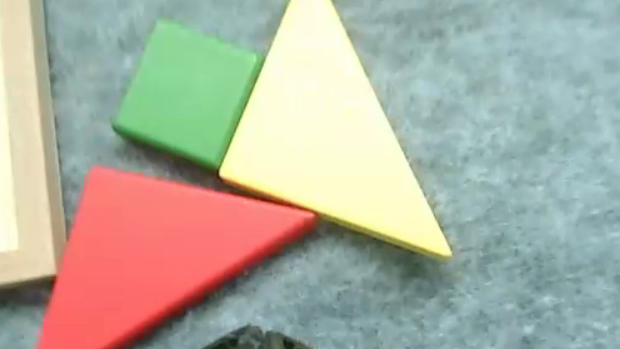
Can you tell me if the yellow triangle at <315, 148> is right or left of the red triangle at <154, 243> in this shot?
=> Right.
Against the green square at <181, 105>, is the yellow triangle at <315, 148> positioned right or left in this shot?
=> Right.
Is the measured width of the green square at <181, 105> above 2 centimeters? Answer yes or no.
=> Yes.
Please state whether the red triangle at <154, 243> is down or up from the green square at <181, 105> in the image frame.
=> Down.
